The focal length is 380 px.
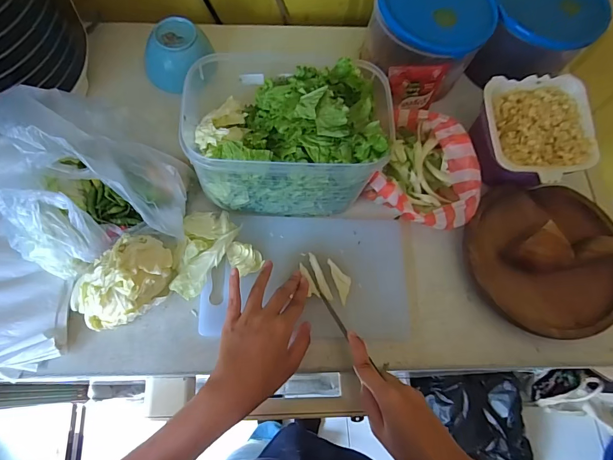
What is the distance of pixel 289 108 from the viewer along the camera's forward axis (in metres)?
0.393

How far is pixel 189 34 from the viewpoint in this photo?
50.8cm

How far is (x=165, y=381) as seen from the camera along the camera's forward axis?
15.82 inches

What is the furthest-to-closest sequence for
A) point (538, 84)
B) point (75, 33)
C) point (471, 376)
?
1. point (471, 376)
2. point (538, 84)
3. point (75, 33)

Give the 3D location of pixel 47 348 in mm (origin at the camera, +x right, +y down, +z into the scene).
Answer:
(-277, 127, 366)

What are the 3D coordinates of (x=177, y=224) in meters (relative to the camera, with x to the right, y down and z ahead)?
(-0.145, -0.005, 0.408)

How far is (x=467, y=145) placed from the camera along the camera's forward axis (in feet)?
1.562

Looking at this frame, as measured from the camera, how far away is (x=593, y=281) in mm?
471

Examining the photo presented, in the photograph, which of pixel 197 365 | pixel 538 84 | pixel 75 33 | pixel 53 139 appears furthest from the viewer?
pixel 538 84

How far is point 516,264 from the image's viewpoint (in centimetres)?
45.8

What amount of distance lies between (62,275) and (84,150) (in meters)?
0.147

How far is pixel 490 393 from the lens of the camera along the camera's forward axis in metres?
1.333

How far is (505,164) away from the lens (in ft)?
1.578

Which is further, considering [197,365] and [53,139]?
[197,365]

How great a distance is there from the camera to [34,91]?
381mm

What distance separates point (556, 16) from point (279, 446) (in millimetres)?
677

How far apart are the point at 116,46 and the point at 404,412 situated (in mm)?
601

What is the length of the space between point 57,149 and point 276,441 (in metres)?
0.440

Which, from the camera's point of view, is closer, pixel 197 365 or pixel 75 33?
pixel 197 365

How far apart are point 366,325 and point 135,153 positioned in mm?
323

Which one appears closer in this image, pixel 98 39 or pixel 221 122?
pixel 221 122

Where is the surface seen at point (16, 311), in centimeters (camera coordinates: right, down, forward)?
(-32.2, 9.0, 38.1)

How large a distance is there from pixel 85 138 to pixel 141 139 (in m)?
0.084
